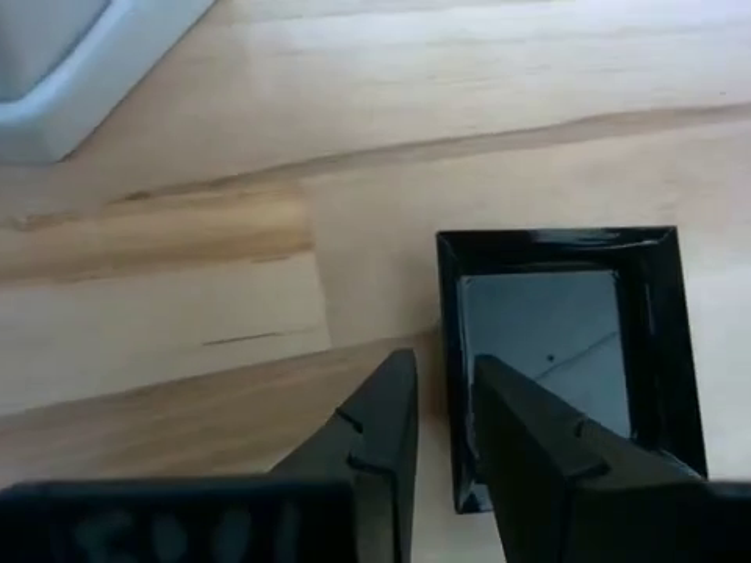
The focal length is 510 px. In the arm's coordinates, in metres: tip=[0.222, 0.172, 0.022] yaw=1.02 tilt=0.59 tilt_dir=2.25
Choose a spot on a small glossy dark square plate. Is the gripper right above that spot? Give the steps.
Small glossy dark square plate: pixel (565, 296)
Spot straight below the gripper: (445, 374)
Gap right in the image ≈ 0.033 m
Gap up in the image ≈ 0.020 m
Image right, in the arm's axes = (cos(yaw), sin(yaw)) = (cos(1.02), sin(1.02)) = (0.523, 0.852)
Image up, in the arm's axes = (-sin(yaw), cos(yaw)) = (-0.852, 0.523)
Move = gap right * image right + gap up * image up = 0.033 * (0.523, 0.852) + 0.020 * (-0.852, 0.523) = (0.000, 0.039) m
Target = tip + move = (0.222, 0.172) + (0.000, 0.039) = (0.222, 0.211) m
Distance to move = sqrt(0.000^2 + 0.039^2) = 0.039 m
Lined up (within 0.02 m)? 0.039 >= 0.02, so no
